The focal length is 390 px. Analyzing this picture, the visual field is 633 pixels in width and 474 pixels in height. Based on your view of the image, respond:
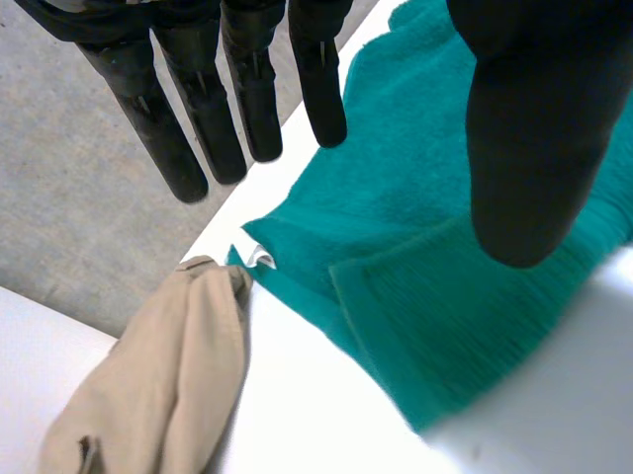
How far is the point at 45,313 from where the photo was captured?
0.593 m

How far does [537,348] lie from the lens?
0.146 m

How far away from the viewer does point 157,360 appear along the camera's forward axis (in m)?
0.287

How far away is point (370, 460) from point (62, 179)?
2.001 ft

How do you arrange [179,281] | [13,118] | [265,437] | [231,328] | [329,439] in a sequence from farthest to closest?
[13,118]
[179,281]
[231,328]
[265,437]
[329,439]

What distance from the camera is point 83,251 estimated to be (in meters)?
0.619

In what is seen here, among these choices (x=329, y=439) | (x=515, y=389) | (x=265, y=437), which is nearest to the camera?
(x=515, y=389)

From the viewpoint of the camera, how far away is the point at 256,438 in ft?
0.771

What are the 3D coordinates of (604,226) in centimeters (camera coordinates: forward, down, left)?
(15.1, -0.5, -11.3)

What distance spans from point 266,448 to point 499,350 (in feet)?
0.479

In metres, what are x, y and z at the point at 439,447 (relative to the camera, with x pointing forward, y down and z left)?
(0.153, 0.082, -0.048)

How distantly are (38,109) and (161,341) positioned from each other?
456 millimetres

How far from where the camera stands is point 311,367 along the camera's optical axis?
0.236 meters

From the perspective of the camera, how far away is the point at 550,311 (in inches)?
5.90

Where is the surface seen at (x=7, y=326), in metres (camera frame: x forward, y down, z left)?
(0.521, 0.117, 0.420)

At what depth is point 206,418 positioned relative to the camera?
0.820ft

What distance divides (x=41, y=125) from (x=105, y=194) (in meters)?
0.124

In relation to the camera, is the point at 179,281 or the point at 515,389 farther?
the point at 179,281

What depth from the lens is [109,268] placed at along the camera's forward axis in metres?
0.640

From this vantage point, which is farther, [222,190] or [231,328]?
[222,190]

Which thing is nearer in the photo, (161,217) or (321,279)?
(321,279)

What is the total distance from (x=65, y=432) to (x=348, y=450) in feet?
0.897

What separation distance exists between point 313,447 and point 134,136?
56.1 centimetres
